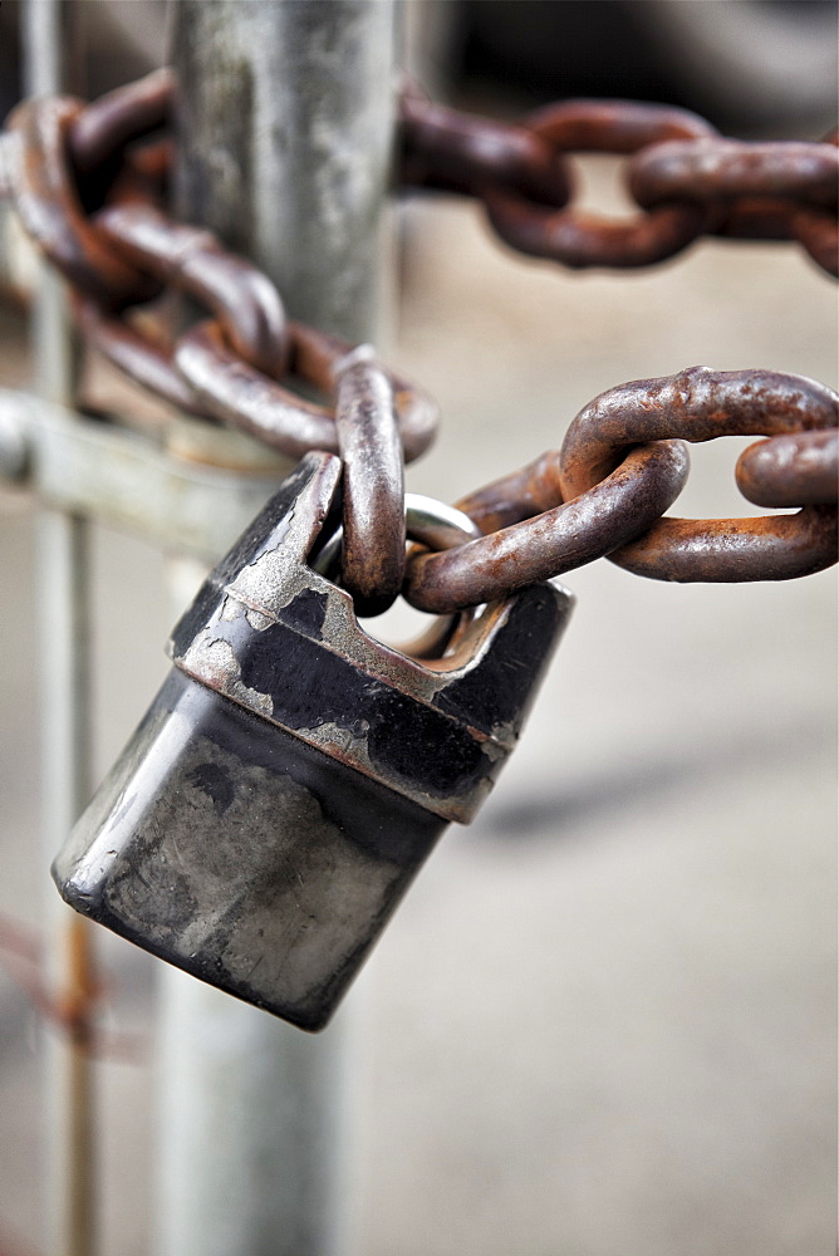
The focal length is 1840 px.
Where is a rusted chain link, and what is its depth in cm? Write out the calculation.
Location: (369, 484)
Endpoints: (362, 346), (377, 612)
Size in pixels = sqrt((377 - 362)^2 + (612 - 346)^2) = 266 px
Physical size: about 4.4 cm
Depth = focal length * physical size / size in pixels = 1840 * 4.4 / 266 = 30.4 cm
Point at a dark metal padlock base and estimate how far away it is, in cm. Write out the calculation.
Location: (260, 862)
Endpoints: (102, 790), (384, 918)
Size in pixels = sqrt((384 - 102)^2 + (918 - 790)^2) = 310 px
Physical size: about 5.4 cm
Depth = focal length * physical size / size in pixels = 1840 * 5.4 / 310 = 32.1 cm
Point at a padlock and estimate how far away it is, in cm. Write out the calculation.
Location: (299, 765)
Endpoints: (163, 956), (540, 584)
Size in pixels = sqrt((540 - 163)^2 + (956 - 584)^2) = 530 px
Physical size: about 9.2 cm
Depth = focal length * physical size / size in pixels = 1840 * 9.2 / 530 = 31.9 cm
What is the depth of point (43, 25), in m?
0.404
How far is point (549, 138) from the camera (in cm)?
42.1
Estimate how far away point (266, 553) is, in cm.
30.9
